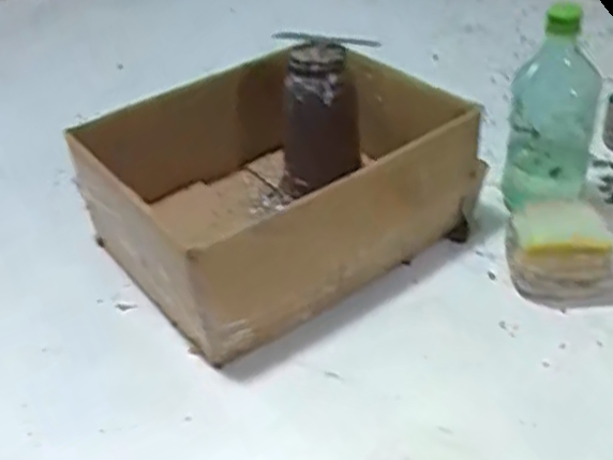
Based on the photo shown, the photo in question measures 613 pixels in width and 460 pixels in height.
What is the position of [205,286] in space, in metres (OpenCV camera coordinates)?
(-0.077, 0.043, 0.576)

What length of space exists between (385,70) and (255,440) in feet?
1.345

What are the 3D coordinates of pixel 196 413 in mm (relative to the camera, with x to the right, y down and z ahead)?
(-87, 145, 599)

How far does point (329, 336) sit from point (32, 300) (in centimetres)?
28.1

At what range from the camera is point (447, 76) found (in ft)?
3.570

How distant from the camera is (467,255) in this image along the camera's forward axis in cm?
73.3

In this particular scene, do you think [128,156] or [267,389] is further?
[128,156]

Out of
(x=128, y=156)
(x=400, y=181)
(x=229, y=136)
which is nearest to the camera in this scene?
(x=400, y=181)

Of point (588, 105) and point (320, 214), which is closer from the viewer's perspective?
point (320, 214)

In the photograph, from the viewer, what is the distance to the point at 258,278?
1.970ft

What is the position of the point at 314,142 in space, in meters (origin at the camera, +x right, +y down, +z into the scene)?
(0.008, -0.089, 0.772)

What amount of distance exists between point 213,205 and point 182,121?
0.296 ft

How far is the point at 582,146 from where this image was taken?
28.75 inches

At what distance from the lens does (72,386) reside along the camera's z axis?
2.044 feet

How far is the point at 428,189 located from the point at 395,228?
47 mm

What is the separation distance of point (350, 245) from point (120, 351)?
0.714ft

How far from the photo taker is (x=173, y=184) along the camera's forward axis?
2.639 feet

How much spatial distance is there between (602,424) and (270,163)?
0.445m

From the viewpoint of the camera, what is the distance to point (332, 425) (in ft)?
1.894

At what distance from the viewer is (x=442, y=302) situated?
2.244 feet

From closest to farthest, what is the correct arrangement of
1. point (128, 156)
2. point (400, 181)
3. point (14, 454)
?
point (14, 454) < point (400, 181) < point (128, 156)

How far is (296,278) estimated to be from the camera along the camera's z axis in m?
0.631
